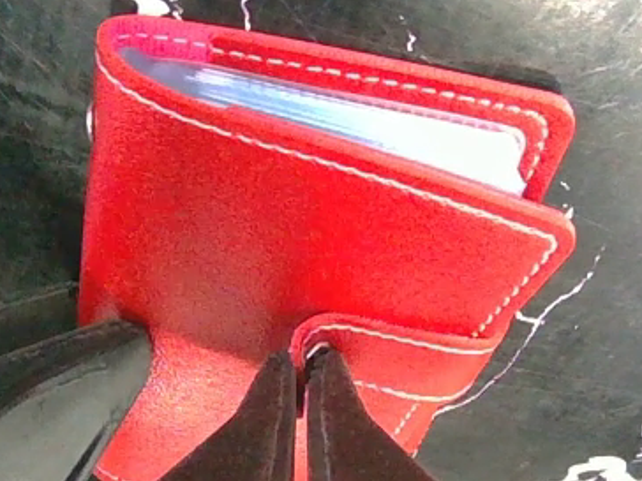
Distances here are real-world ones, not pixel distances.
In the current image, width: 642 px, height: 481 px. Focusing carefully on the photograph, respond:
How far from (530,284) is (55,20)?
8.7 centimetres

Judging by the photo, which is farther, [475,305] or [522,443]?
[522,443]

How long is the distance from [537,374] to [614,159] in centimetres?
5.9

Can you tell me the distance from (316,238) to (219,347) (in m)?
0.04

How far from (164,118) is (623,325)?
10.4cm

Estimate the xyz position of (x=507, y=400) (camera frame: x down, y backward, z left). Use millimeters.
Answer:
(38, -179, -44)

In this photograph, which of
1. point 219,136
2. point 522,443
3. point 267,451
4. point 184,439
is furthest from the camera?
point 522,443

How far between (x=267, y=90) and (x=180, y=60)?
0.01 meters

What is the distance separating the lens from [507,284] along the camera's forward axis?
12.9 cm

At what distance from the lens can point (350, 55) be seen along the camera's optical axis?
0.388 ft

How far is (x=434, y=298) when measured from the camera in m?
0.13

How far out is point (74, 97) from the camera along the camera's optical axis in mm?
128

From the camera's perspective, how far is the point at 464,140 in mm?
122

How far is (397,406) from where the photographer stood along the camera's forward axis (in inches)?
5.99

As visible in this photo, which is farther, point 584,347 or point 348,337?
point 584,347

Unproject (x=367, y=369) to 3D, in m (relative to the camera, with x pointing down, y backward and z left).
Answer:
(0.024, -0.145, -0.009)

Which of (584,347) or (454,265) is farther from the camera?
(584,347)

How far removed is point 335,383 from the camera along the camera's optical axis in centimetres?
12.2

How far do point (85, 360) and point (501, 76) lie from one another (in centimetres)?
8.4

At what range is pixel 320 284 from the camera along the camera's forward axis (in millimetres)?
134

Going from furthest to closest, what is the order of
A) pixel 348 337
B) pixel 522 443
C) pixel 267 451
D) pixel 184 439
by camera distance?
pixel 522 443 > pixel 184 439 > pixel 348 337 > pixel 267 451

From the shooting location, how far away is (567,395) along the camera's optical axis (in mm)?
177

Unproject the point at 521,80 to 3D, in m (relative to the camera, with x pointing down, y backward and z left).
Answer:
(-0.025, -0.123, -0.032)
